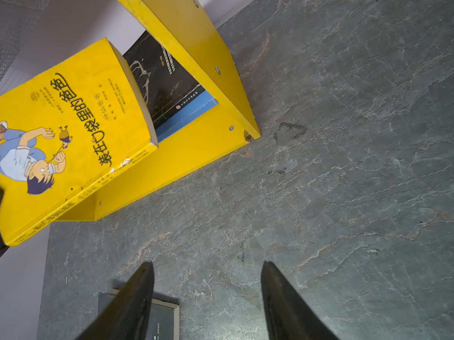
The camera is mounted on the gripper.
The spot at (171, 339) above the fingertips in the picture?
no
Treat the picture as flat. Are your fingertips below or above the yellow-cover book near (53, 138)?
below
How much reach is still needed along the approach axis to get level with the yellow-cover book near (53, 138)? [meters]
roughly 0.15 meters
